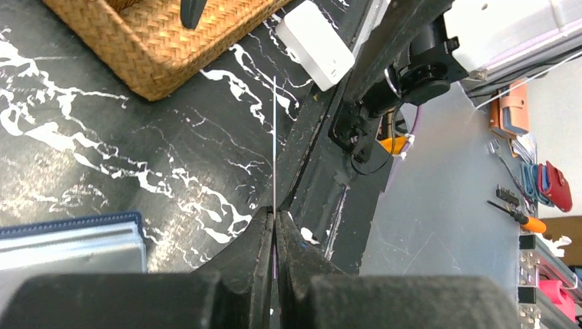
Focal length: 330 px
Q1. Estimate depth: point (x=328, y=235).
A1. 386 millimeters.

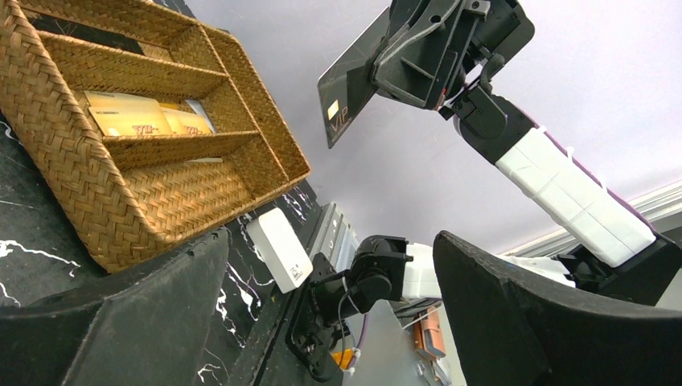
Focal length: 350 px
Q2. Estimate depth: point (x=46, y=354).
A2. 57 millimeters.

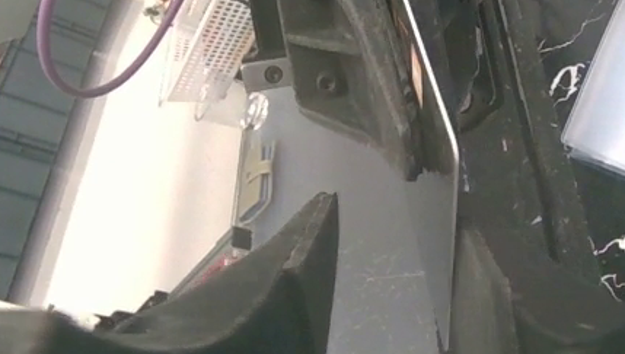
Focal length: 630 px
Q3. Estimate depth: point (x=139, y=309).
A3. 1236 millimeters.

